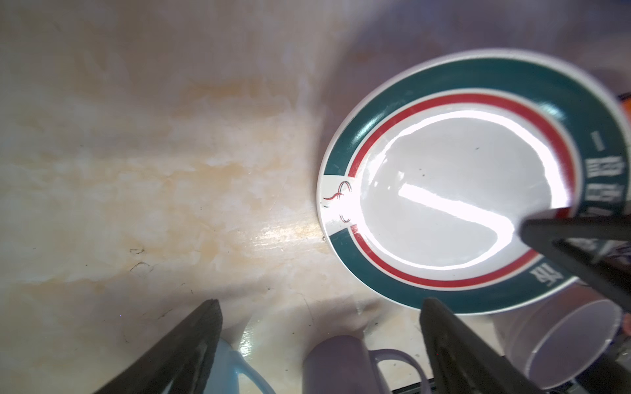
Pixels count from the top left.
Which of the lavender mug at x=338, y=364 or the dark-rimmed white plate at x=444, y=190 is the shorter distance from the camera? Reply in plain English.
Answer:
The nearer to the camera, of the lavender mug at x=338, y=364 and the dark-rimmed white plate at x=444, y=190, is the dark-rimmed white plate.
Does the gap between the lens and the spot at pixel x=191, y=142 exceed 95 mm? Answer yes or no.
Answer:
yes
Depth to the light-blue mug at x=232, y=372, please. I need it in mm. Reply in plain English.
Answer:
The distance between the lens and the light-blue mug at x=232, y=372 is 179 mm.
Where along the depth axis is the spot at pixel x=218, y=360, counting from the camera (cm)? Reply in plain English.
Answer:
In camera coordinates, the spot at pixel x=218, y=360 has a depth of 18 cm.
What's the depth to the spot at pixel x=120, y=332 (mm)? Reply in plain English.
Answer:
The z-distance from the camera to the spot at pixel x=120, y=332 is 179 mm.
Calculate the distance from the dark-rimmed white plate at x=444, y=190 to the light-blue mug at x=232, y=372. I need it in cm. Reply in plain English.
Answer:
The 3D distance between the dark-rimmed white plate at x=444, y=190 and the light-blue mug at x=232, y=372 comes to 21 cm.
